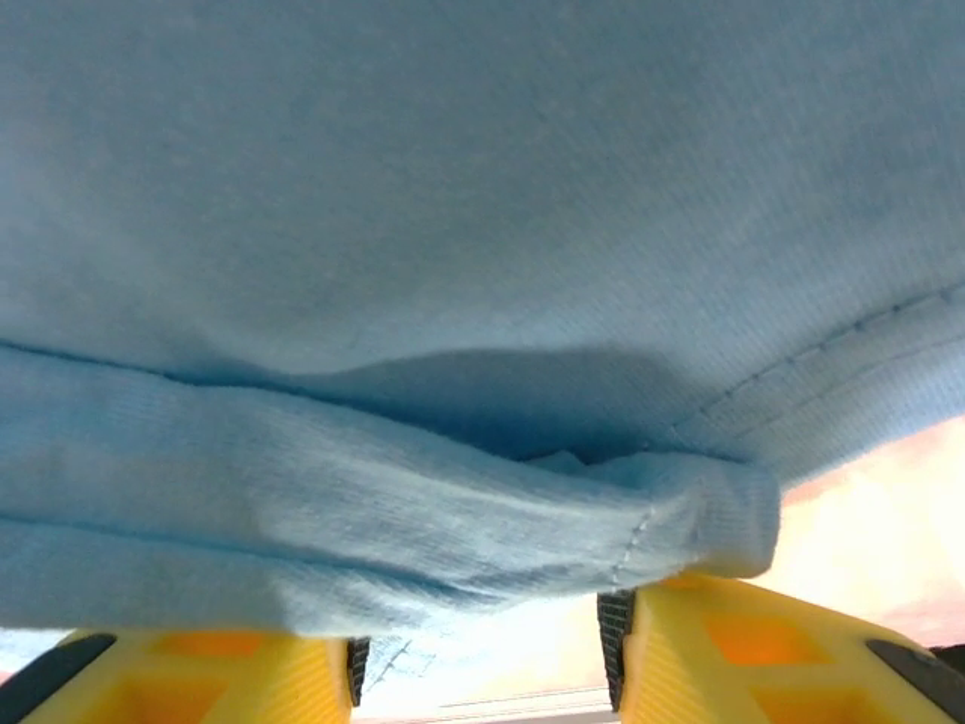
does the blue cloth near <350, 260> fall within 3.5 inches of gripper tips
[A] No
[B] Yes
[B]
